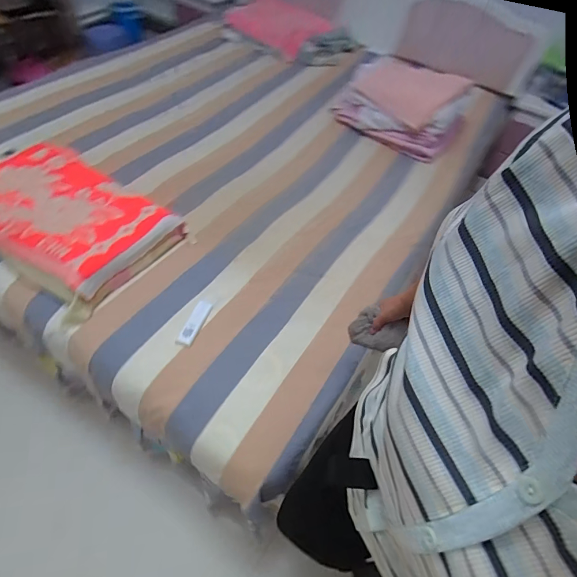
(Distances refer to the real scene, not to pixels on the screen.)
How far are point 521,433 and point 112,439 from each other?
4.767 feet

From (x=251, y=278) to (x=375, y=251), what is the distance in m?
0.42

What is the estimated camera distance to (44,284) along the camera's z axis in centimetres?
96.8

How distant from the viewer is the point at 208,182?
125.3 centimetres

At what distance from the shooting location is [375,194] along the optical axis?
134.6cm

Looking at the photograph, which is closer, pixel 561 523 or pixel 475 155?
pixel 561 523

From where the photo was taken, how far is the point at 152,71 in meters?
1.82

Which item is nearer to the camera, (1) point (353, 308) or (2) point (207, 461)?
(2) point (207, 461)

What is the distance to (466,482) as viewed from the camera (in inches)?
8.48

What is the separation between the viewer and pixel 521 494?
0.19 m

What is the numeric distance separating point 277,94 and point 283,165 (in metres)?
0.53

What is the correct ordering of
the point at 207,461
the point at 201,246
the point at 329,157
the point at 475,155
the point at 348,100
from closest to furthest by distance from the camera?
1. the point at 207,461
2. the point at 201,246
3. the point at 329,157
4. the point at 348,100
5. the point at 475,155

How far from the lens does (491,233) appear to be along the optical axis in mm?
227

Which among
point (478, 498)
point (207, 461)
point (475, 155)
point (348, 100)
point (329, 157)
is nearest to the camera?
point (478, 498)

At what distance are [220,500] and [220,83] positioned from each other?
162.2 cm

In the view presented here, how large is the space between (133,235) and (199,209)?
0.26 meters

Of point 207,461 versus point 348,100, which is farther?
point 348,100

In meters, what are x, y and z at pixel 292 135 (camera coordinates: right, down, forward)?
(0.018, -0.640, 1.567)

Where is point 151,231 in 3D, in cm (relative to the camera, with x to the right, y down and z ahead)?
(-38.2, -15.8, 104.2)

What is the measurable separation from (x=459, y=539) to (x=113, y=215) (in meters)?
1.10

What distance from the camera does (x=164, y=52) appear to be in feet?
5.98

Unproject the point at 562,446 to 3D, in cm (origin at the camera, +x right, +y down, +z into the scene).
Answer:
(13.2, 7.6, 18.0)

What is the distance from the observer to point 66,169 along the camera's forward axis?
1.15 meters
